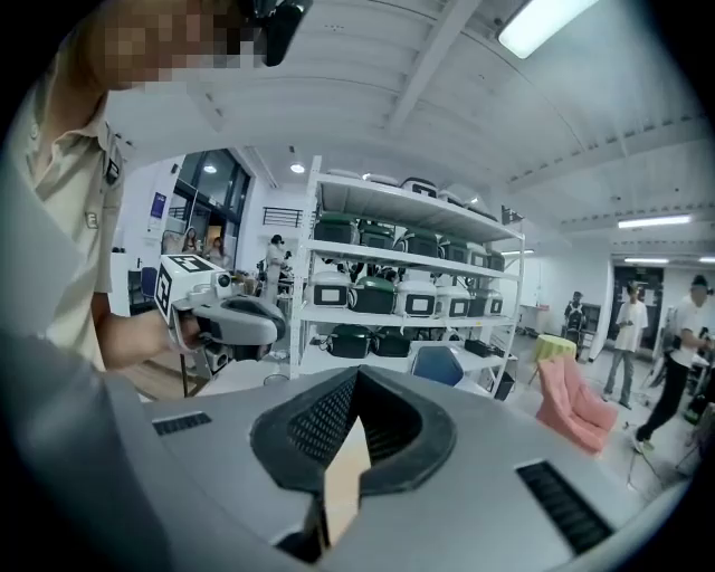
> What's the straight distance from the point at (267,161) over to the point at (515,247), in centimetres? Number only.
868.6
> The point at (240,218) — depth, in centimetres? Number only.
540.3
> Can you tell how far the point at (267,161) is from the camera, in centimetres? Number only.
474.3
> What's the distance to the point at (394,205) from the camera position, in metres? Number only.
1.195
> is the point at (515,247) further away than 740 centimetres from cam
No.
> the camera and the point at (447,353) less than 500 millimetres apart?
No.
